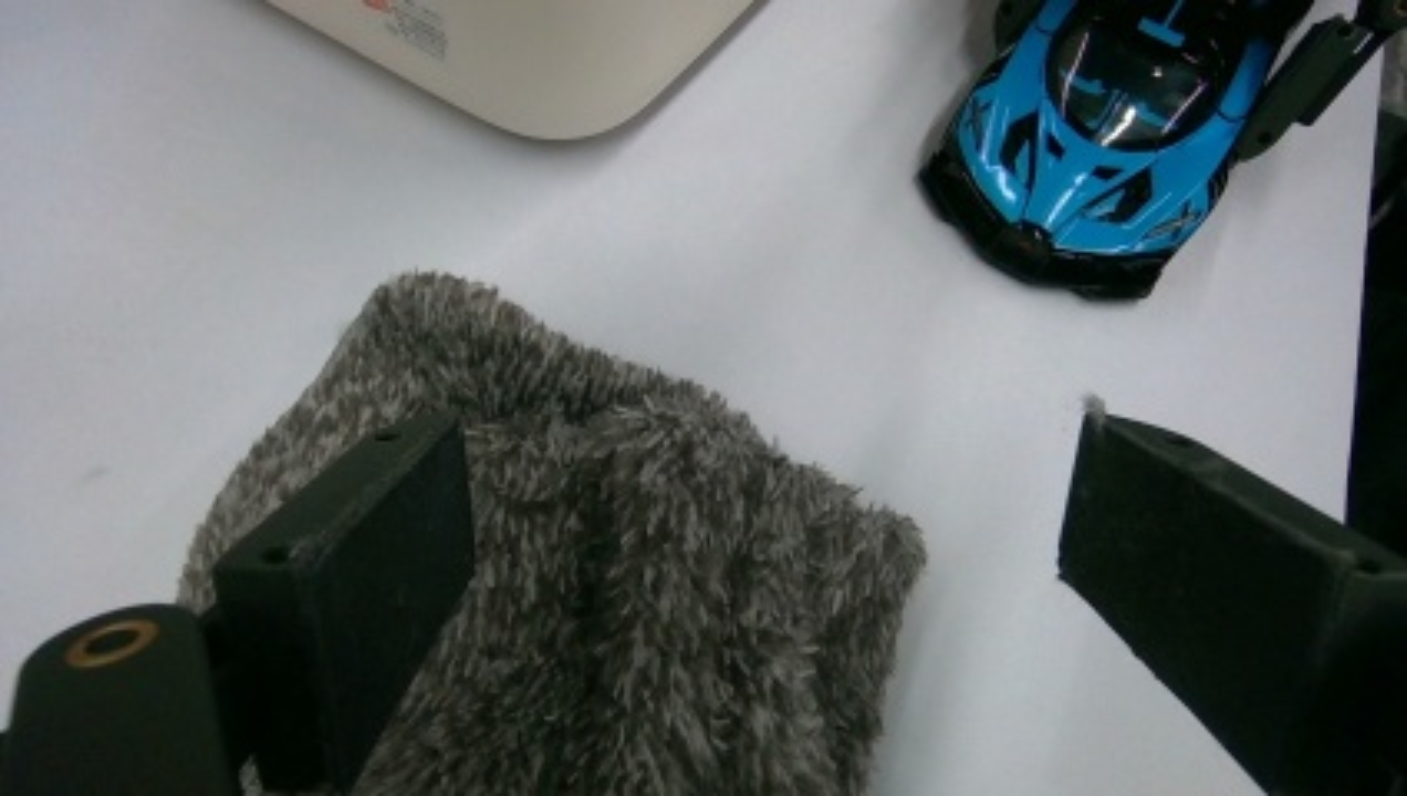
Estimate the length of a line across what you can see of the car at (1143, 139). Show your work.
True size: about 6.6 cm
Edges: (1006, 48), (1221, 191)
Apparent size = sqrt((1221 - 1006)^2 + (191 - 48)^2) = 258 px
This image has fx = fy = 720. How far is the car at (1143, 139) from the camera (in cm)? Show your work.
Distance = focal length * true size / apparent size = 720 * 6.6 / 258 = 18.4 cm
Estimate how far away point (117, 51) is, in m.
0.21
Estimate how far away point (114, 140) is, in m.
0.19
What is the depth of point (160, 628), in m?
0.06
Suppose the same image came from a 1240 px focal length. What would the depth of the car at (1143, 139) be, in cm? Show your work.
Distance = focal length * true size / apparent size = 1240 * 6.6 / 258 = 31.7 cm
